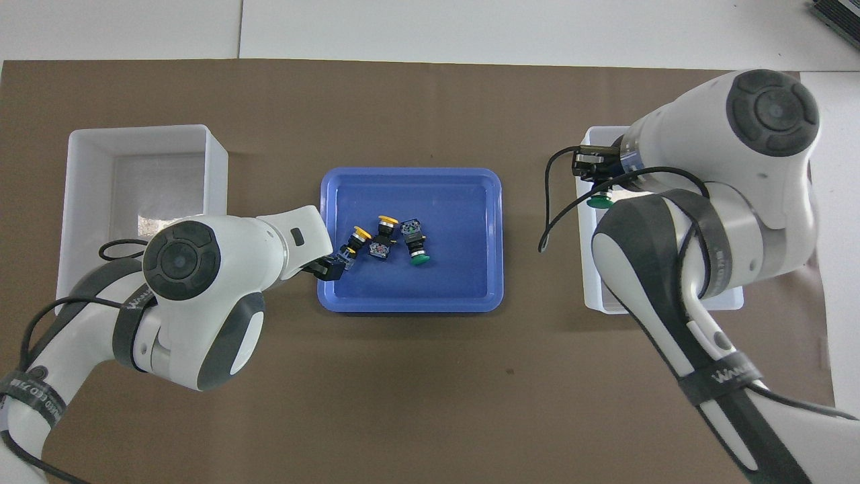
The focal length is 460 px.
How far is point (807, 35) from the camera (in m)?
0.948
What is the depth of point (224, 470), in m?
0.815
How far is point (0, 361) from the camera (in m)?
0.836
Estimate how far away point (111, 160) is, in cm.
88.9
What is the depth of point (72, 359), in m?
0.432
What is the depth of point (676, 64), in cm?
93.8
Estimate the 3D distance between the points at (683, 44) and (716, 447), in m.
0.784
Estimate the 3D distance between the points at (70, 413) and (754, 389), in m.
1.023
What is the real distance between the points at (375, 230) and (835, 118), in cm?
94.5
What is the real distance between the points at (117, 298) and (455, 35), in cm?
77.5
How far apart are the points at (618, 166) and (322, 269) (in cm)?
40.9
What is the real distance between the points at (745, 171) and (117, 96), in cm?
106.8
